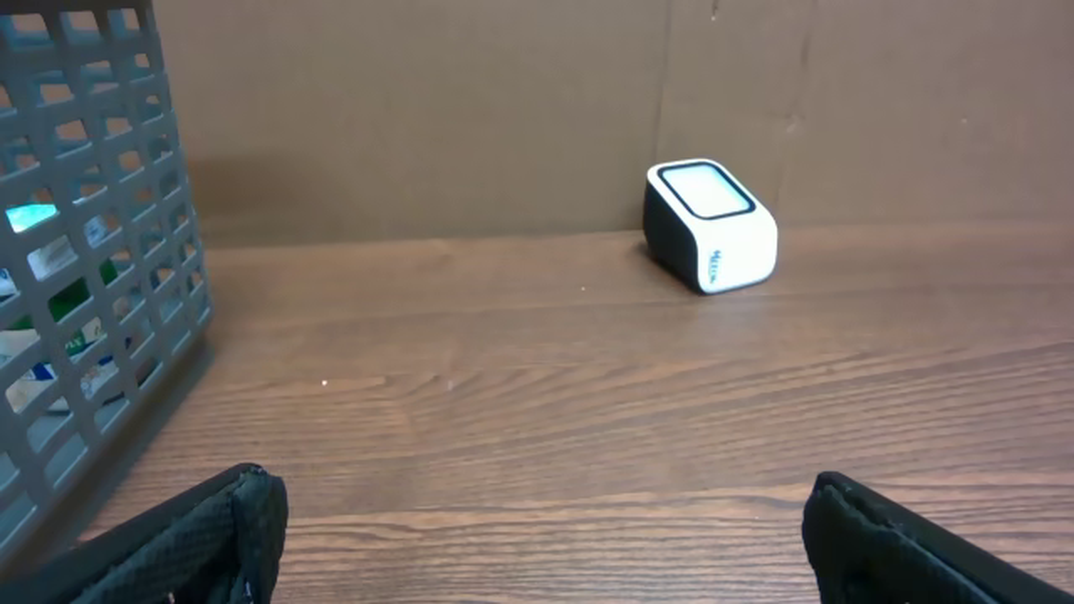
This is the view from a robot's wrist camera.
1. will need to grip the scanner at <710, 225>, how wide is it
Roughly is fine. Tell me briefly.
123 mm
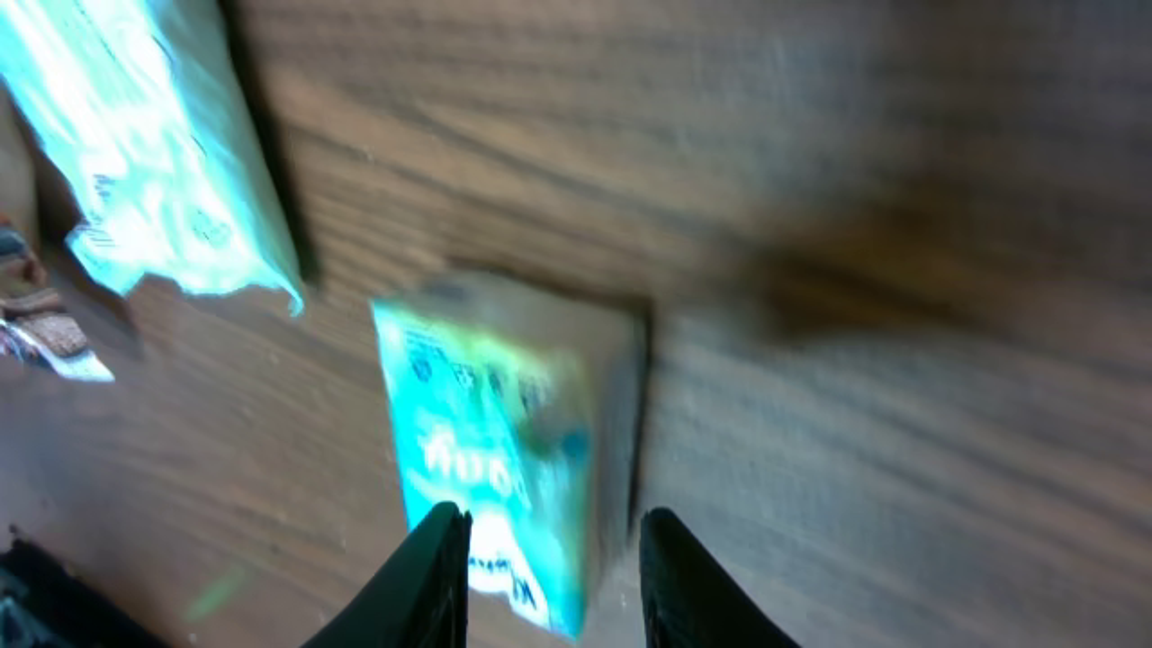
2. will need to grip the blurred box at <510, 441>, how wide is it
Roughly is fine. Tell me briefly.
54 mm
